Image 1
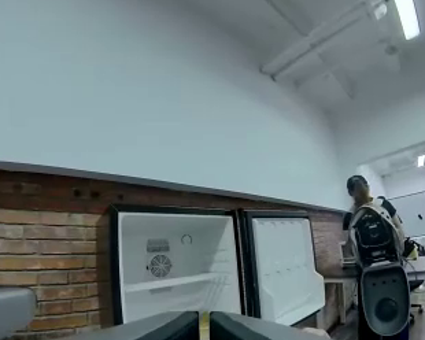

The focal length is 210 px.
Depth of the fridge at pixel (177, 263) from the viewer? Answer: I'd estimate 74 cm.
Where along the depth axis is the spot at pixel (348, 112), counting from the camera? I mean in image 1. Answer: Approximately 289 cm.
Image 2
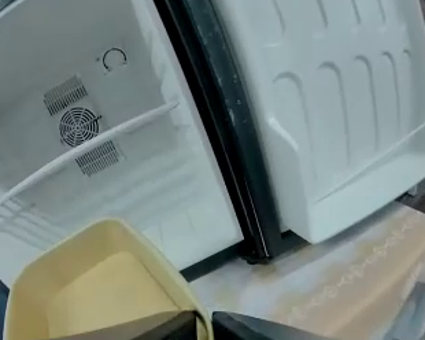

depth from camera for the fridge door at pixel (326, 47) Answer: Around 22 cm.
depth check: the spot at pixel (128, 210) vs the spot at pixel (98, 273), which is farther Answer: The spot at pixel (128, 210) is deeper.
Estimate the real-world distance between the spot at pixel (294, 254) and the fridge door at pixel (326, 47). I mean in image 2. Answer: Roughly 29 cm.
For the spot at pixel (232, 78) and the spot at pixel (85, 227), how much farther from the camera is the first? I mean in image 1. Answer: By about 87 cm.
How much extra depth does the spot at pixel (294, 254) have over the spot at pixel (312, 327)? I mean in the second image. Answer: 11 cm.
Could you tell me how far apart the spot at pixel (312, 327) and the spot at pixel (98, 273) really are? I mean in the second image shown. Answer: That's roughly 25 cm.
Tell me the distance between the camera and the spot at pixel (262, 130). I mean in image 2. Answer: The depth is 21 cm.
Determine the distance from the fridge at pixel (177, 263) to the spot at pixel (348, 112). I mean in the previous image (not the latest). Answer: Close to 333 cm.
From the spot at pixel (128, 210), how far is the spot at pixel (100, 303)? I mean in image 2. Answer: roughly 34 cm
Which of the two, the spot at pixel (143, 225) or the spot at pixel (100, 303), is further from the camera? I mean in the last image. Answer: The spot at pixel (143, 225) is the farther one.
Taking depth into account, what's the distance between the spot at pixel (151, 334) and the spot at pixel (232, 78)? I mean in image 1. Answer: 178 cm or so.
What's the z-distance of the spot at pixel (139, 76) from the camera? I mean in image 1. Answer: Its depth is about 107 cm.
